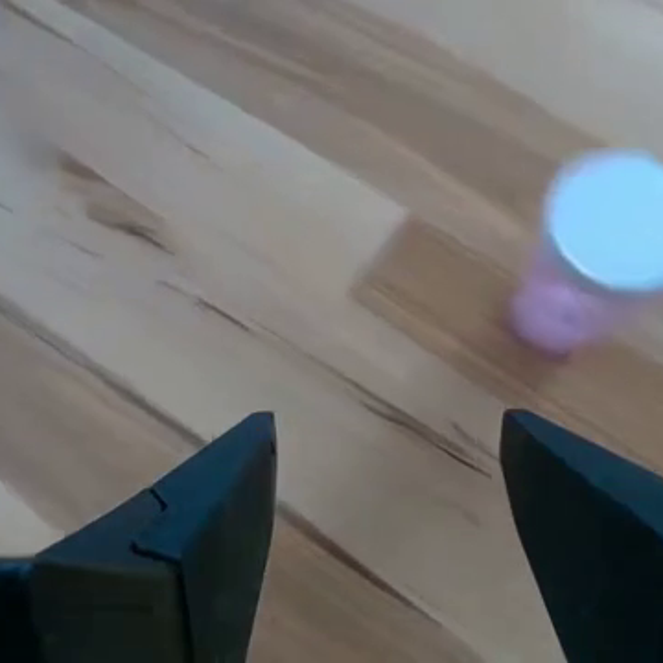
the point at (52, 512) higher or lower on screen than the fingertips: lower
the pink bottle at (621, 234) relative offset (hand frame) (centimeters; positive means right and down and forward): [+3.9, -3.5, +0.9]
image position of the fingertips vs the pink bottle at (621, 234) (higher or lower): lower
